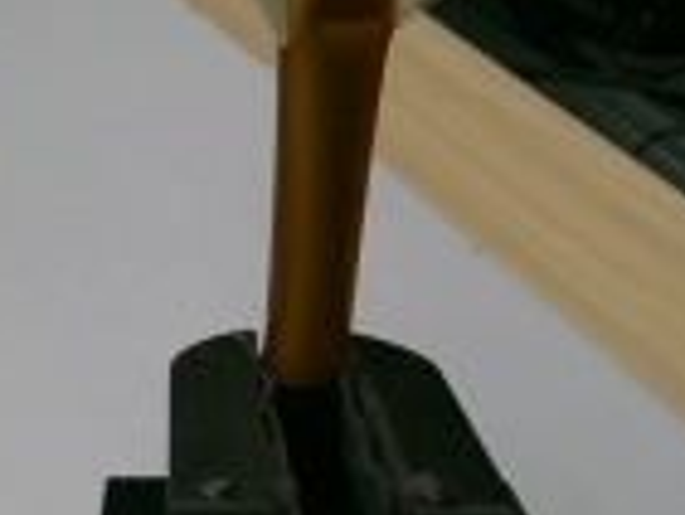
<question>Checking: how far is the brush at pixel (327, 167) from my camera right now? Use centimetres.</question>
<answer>Around 8.6 centimetres.</answer>
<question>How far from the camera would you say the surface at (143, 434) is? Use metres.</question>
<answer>Around 0.361 metres.</answer>
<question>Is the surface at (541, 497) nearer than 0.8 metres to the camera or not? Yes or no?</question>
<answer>Yes.</answer>
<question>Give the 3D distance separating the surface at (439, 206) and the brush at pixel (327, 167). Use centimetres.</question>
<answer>Around 38.2 centimetres.</answer>
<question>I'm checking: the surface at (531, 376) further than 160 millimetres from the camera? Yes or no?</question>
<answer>Yes.</answer>
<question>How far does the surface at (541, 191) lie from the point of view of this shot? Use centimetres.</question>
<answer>Around 47.2 centimetres.</answer>
